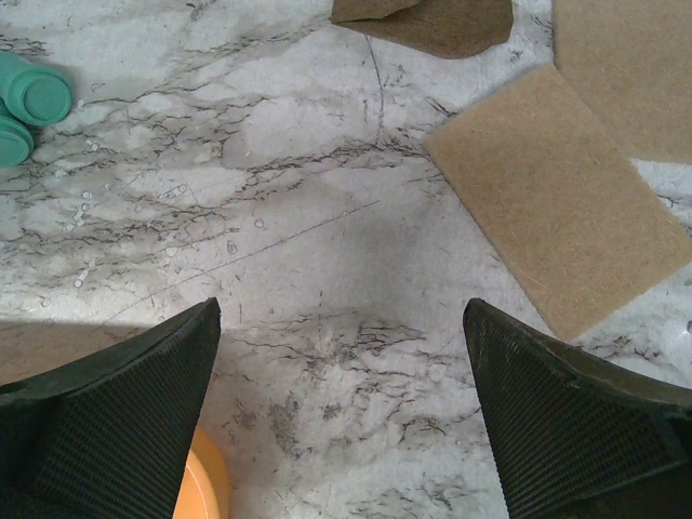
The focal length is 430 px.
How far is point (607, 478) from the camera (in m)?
0.067
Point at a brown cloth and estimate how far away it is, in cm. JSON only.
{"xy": [582, 233], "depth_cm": 25.2}
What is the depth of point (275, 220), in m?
0.260
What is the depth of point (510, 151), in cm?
26.2
